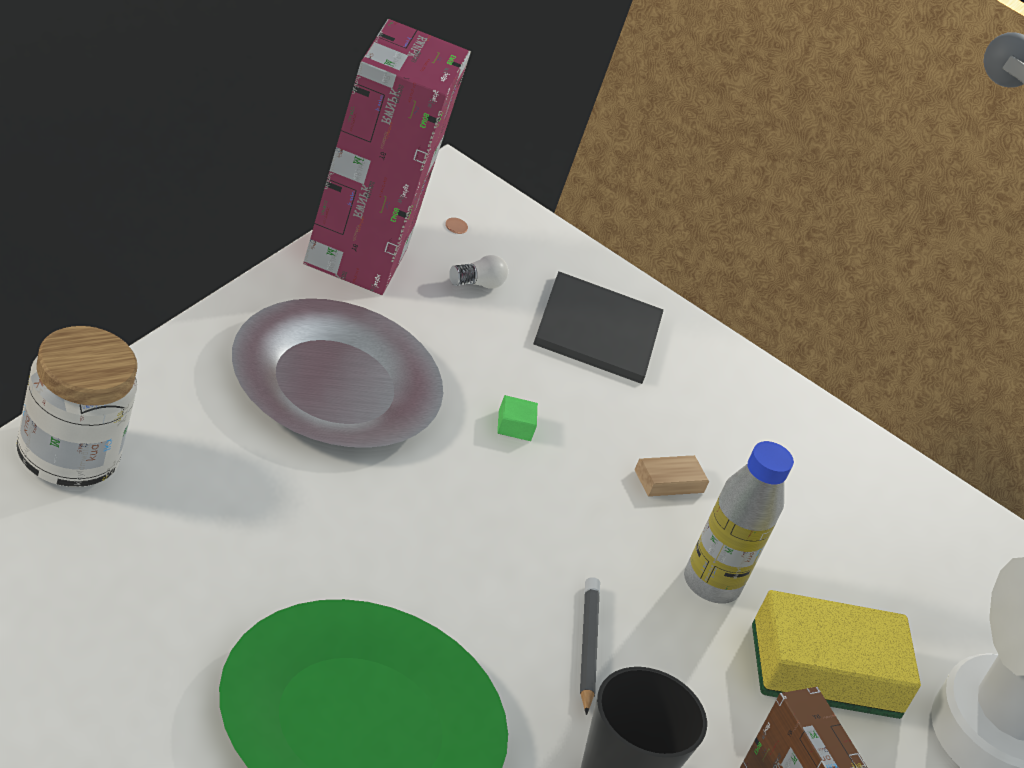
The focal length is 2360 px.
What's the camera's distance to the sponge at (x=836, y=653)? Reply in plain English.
I'd say 1.66 m.
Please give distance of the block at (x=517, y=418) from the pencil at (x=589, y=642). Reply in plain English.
About 0.21 m, straight-line.
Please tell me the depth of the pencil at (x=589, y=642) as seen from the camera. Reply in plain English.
Maybe 1.64 m.
